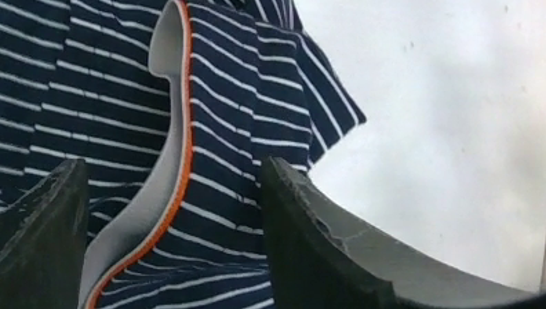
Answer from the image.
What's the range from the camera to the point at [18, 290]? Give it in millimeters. ~81mm.
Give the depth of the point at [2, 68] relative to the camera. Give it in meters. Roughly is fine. ~0.15m.
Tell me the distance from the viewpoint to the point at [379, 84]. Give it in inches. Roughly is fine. ~10in.
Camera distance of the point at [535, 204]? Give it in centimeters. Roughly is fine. ~34cm.
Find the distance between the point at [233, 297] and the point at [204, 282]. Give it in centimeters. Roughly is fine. ~1cm.
